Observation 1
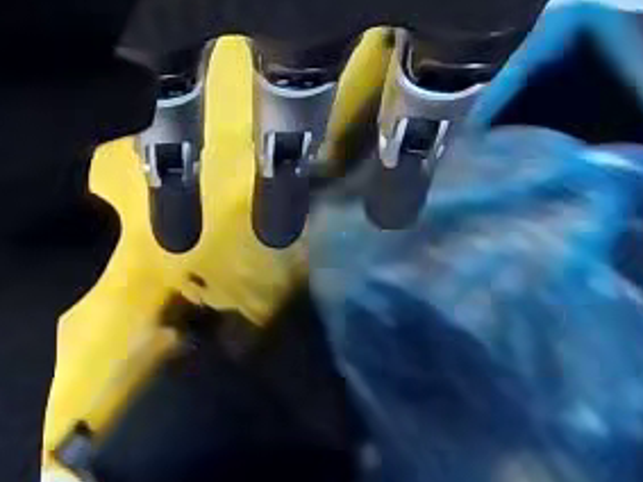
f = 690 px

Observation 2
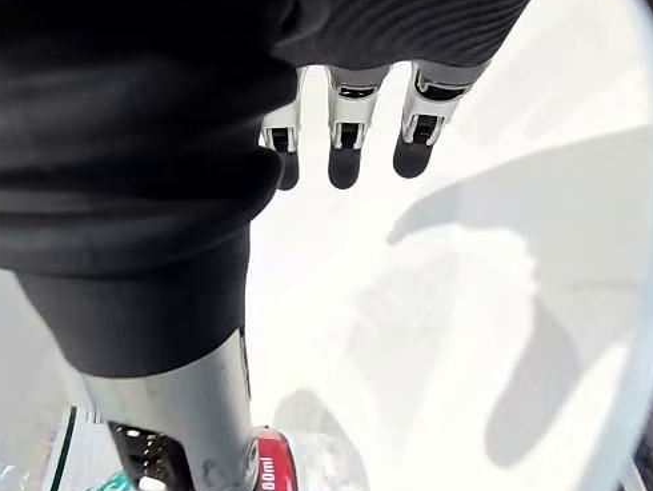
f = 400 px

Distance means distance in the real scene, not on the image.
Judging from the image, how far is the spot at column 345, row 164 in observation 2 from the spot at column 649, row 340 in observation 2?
4.2 in
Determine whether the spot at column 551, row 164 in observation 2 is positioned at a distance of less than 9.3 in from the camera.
yes
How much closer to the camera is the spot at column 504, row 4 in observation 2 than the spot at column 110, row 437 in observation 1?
13.5 in
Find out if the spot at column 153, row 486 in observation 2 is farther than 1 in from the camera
yes
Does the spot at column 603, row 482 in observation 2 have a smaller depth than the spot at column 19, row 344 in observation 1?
no
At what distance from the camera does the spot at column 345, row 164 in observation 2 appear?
6.3 in
